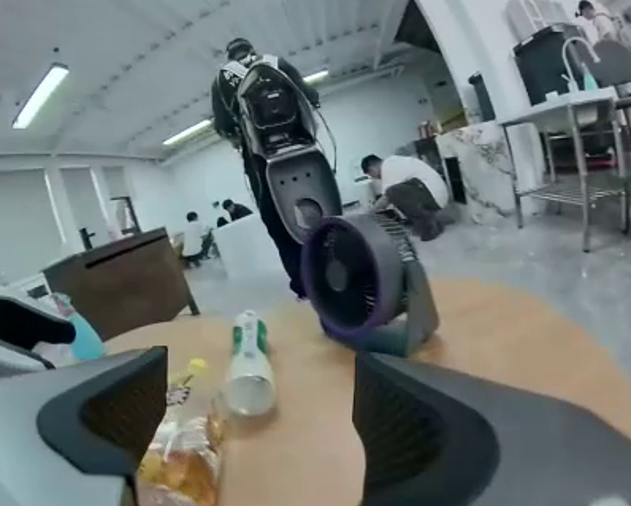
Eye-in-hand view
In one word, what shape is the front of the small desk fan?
Round
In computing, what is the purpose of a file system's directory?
To organise files into groups
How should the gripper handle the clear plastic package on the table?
It should grasp the package gently so as not to crush the contents.
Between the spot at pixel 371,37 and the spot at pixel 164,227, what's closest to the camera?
the spot at pixel 164,227
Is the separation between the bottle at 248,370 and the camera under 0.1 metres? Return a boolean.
false
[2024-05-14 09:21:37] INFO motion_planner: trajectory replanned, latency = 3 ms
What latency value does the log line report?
The log line reports a latency of 3 ms.
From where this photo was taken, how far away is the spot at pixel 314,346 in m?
0.37 metres
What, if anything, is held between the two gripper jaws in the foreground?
Nothing; the jaws are open
